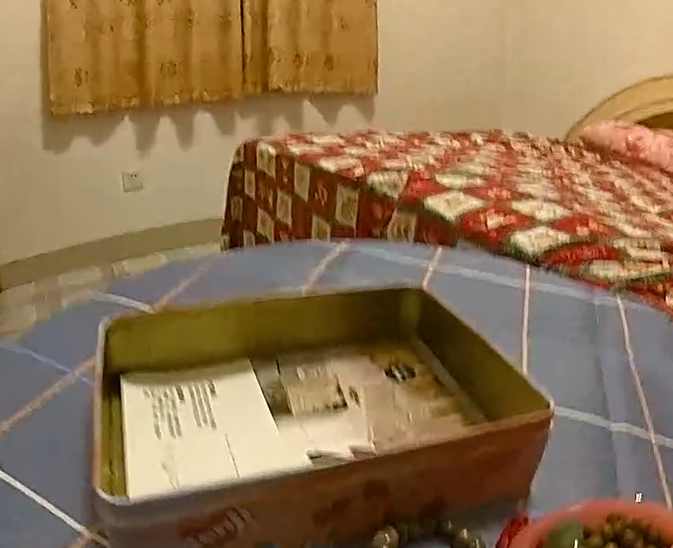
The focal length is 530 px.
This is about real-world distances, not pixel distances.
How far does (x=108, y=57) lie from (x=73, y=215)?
72.0 cm

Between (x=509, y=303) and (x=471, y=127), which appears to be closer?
(x=509, y=303)

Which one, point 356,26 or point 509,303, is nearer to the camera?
point 509,303

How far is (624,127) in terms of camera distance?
6.624ft

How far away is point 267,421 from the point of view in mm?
278

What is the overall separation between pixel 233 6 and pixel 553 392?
2.27 m

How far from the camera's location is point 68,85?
6.167ft

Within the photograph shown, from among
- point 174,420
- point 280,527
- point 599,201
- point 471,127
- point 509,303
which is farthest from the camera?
point 471,127

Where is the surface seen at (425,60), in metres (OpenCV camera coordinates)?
(0.503, -1.217, 2.752)

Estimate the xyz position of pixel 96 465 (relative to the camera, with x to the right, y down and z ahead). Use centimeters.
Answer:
(-9.0, 6.8, 17.1)

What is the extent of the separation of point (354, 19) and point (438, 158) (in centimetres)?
152.4

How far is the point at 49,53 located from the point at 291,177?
4.403 feet

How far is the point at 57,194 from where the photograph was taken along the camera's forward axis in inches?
81.32

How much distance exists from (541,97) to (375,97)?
3.315 feet

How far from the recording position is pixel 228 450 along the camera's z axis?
25.3cm

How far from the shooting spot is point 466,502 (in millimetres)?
217

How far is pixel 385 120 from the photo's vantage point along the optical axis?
277.7cm

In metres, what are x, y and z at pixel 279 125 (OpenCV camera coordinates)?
(-0.257, -0.738, 2.502)

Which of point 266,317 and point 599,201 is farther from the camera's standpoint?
point 599,201

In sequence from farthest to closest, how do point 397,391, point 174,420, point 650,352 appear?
point 650,352
point 397,391
point 174,420

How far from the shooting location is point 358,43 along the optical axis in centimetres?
245.7

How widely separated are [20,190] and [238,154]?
1.10m

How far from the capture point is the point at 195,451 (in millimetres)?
250
